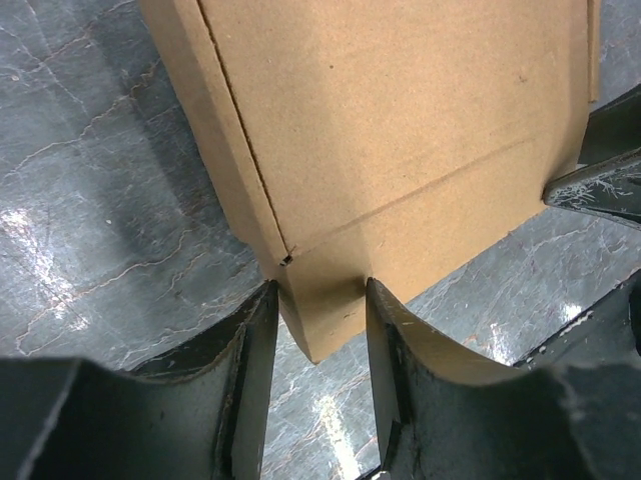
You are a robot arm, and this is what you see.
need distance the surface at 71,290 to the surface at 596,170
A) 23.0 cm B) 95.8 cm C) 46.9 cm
A) 23.0 cm
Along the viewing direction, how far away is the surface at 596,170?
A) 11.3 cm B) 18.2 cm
B) 18.2 cm
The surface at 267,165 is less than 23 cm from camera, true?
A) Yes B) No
A) Yes
